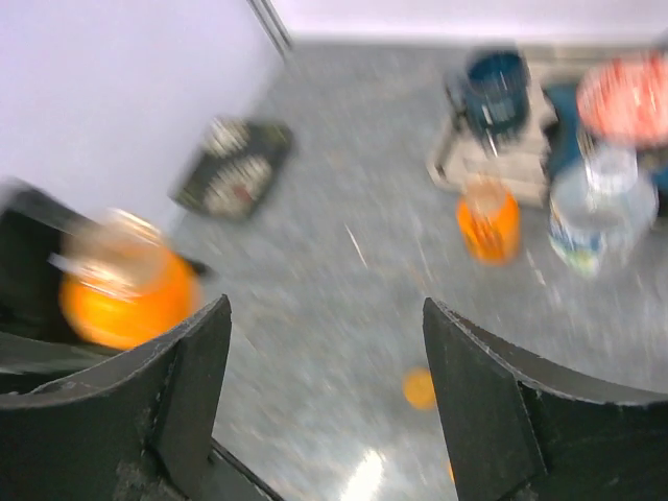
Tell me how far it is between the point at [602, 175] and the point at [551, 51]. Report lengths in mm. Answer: 382 mm
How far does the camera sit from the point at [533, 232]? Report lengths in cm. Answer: 47.8 cm
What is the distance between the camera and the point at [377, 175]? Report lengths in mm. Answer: 608 mm
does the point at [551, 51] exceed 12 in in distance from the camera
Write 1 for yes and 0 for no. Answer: 1
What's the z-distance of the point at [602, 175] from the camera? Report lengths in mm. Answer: 293 mm
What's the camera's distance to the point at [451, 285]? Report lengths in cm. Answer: 49.0 cm
